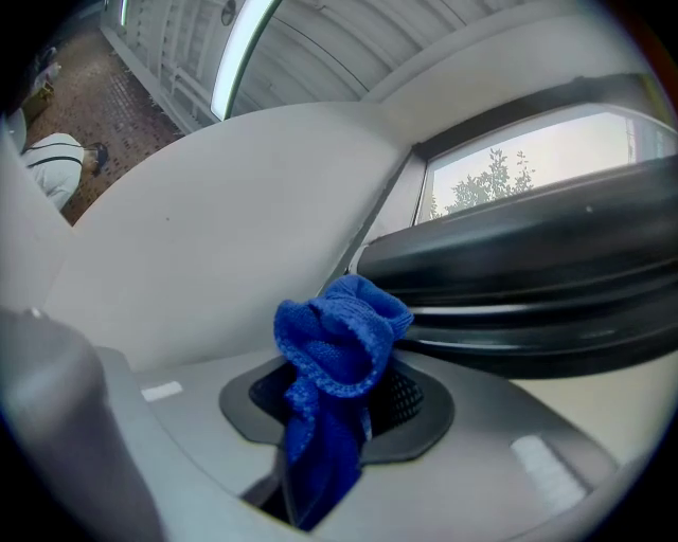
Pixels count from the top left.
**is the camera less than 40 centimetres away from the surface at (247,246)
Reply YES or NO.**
YES.

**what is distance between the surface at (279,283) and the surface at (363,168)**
~32.3 centimetres

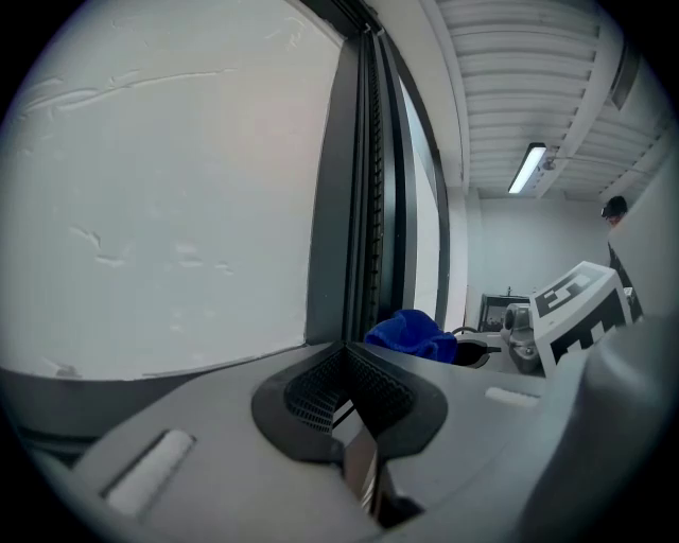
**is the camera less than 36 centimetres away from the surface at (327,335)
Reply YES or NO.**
YES.

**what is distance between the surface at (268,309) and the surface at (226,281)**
~4.8 centimetres

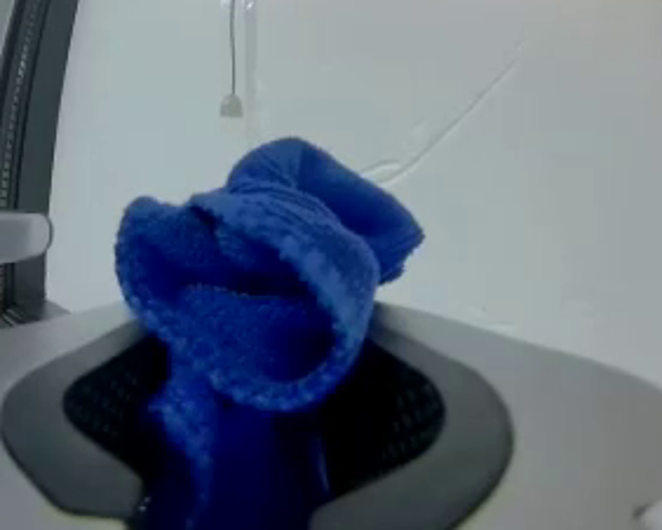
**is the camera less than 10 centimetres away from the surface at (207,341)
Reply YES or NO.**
YES.

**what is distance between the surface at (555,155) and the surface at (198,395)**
~25.4 centimetres

